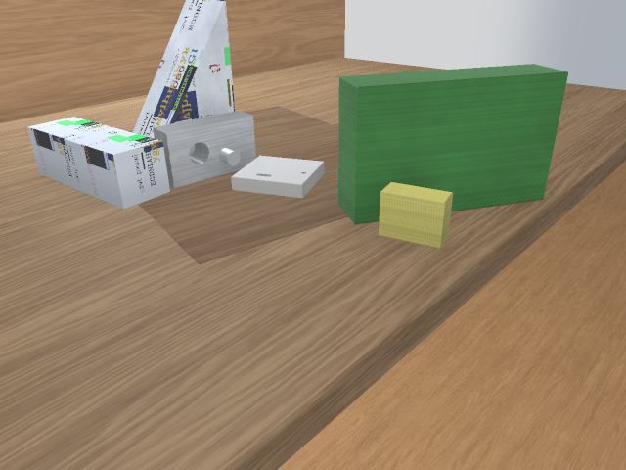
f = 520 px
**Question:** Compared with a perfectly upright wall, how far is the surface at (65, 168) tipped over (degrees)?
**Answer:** 0

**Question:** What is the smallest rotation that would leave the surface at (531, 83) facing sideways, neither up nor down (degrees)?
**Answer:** 0

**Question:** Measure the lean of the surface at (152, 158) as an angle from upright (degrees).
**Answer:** 0

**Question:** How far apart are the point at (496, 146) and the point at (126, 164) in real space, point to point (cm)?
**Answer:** 35

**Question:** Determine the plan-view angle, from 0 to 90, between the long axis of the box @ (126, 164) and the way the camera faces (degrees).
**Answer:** 51

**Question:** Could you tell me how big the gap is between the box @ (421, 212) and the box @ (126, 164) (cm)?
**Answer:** 23

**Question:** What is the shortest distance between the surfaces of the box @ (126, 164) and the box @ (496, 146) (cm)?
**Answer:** 18

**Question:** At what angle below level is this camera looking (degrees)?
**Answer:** 27

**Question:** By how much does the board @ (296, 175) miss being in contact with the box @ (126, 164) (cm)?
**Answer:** 6

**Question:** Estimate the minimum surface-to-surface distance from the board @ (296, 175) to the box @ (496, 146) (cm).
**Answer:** 4

